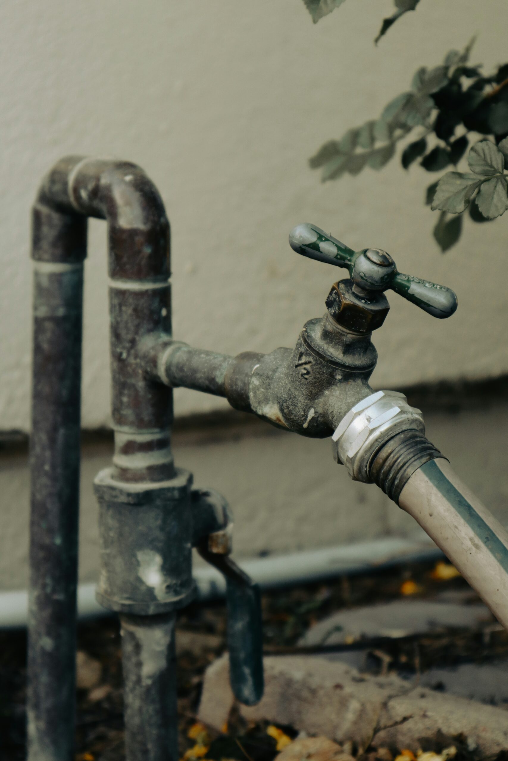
Question: How far back from the lens is the metal pipe @ (195,368), in cm?
Answer: 57.4

Question: Please tell me the depth of the brass hex nut @ (356,307) as seen from the camera. Give it in cm.
Answer: 50.5

Question: How far is the pipe threads @ (401,461) from where the picture was taken, in cm?
Answer: 48.9

Question: Which is the closer of the two, point (425,502) or point (248,592)?
Answer: point (425,502)

Question: So how far away from us is the valve lever handle @ (373,270) in this picture, in cm?
Answer: 49.1

Question: Estimate depth: the threaded pipe joint @ (383,441). Give it in cm.
Answer: 49.6

